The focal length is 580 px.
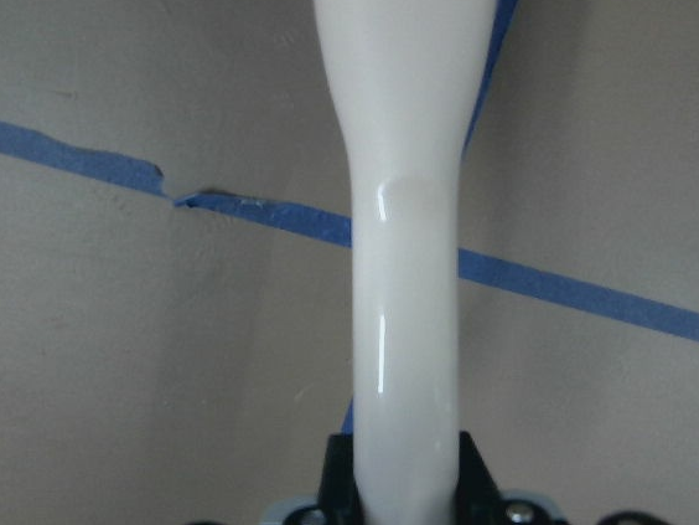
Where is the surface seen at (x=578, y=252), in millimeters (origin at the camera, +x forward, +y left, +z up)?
(183, -73, 3)

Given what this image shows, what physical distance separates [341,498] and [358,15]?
10.2cm

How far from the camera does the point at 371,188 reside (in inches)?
4.94

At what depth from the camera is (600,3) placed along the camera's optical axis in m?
0.16

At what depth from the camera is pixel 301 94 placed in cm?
16.9

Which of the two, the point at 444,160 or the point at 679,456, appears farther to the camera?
the point at 679,456

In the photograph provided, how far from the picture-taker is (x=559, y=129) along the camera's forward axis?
0.17 metres

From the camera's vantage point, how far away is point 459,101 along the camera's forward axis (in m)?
0.12

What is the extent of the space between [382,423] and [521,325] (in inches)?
3.34

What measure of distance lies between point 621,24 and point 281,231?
0.12m

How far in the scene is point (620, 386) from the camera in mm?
201

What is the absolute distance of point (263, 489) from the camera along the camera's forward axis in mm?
221

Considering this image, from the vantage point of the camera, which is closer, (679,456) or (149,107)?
(149,107)

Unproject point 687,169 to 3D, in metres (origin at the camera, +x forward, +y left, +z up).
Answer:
(0.174, -0.103, 0.028)

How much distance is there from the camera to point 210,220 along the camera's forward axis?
184 millimetres

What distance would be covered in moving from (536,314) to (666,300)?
0.04m

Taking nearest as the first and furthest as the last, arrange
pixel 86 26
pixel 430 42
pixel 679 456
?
pixel 430 42 → pixel 86 26 → pixel 679 456

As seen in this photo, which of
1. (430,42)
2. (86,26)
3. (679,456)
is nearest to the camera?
(430,42)

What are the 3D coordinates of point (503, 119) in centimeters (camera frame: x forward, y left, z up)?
(16.7, -4.5, 4.2)

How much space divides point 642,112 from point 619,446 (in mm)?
120

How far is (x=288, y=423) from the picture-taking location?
21.0 cm

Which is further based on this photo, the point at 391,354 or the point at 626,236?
the point at 626,236

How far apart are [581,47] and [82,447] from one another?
0.712 feet
